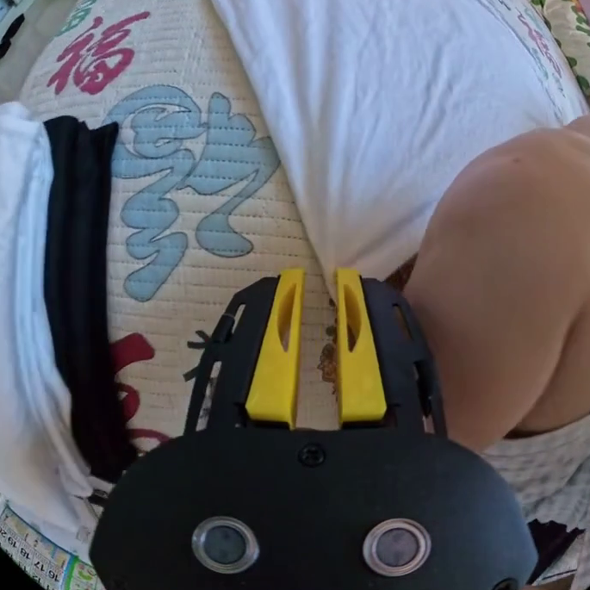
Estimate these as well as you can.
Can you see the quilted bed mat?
Yes
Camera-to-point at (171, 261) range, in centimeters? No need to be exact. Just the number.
17
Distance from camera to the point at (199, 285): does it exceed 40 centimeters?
No
